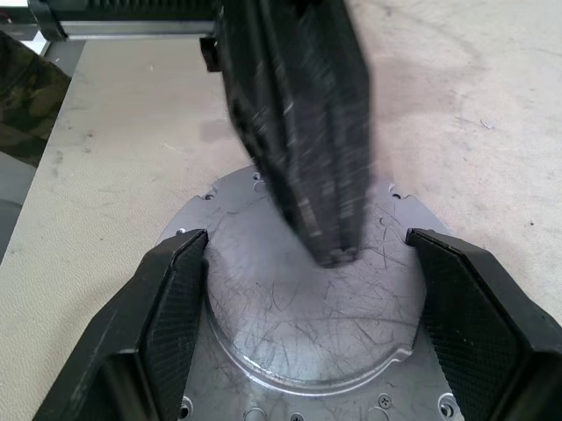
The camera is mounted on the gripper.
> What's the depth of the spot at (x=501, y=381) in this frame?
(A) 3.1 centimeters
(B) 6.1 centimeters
B
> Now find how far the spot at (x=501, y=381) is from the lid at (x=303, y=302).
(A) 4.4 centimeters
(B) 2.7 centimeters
A
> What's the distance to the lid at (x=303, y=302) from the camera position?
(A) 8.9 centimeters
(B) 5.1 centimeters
A
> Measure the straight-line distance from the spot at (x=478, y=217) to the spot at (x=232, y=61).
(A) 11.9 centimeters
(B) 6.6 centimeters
A
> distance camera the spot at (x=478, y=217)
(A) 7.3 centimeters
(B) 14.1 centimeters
B
